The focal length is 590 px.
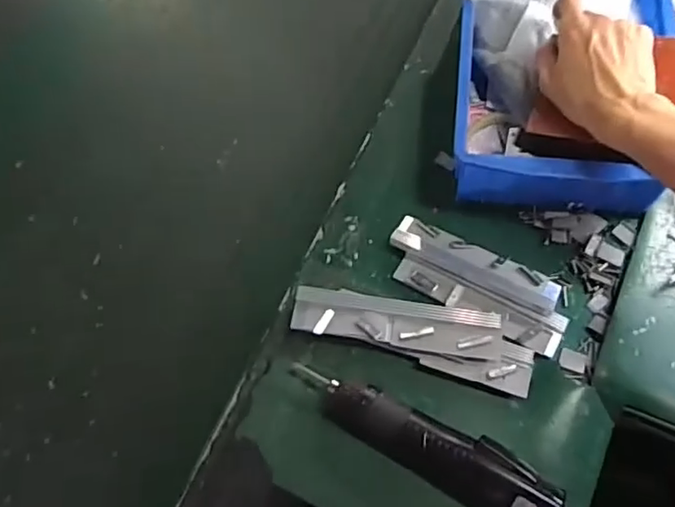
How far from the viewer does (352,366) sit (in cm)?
50.6

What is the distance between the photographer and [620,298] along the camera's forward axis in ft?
1.68

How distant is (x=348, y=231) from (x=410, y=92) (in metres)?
0.18

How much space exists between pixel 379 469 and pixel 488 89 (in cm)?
38.6

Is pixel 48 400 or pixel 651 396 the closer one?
pixel 651 396

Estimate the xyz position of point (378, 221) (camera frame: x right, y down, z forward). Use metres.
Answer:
(0.041, -0.031, 0.573)

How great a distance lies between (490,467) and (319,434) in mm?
140

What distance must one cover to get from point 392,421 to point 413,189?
23.9 cm

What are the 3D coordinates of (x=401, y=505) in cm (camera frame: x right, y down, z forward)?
(5.0, 19.9, 45.2)

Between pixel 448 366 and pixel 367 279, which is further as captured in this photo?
pixel 367 279

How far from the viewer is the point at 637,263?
1.721 feet

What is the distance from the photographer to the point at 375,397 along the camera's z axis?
46.4cm

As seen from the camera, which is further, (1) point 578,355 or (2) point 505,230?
(2) point 505,230

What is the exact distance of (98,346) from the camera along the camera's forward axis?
0.56m

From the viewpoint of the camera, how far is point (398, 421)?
0.45 metres

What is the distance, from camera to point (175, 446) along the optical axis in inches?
20.49

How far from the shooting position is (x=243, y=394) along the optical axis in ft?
1.68

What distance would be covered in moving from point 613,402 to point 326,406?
244 mm

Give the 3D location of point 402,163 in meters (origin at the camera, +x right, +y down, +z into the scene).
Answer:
(0.067, -0.091, 0.603)

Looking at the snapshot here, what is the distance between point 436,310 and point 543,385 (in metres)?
0.11

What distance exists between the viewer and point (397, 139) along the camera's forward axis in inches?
24.27
